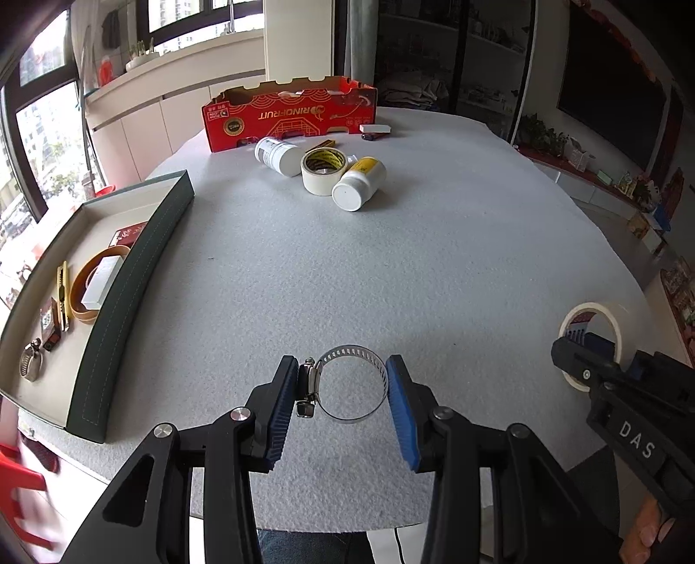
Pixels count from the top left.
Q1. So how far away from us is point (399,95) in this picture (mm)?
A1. 914 millimeters

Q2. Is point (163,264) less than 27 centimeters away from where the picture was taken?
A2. yes

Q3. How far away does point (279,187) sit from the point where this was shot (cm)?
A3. 27.8 centimeters

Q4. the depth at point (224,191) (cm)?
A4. 27.7 centimeters

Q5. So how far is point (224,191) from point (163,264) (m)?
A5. 0.124 meters

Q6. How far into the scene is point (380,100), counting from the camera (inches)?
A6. 37.2 inches

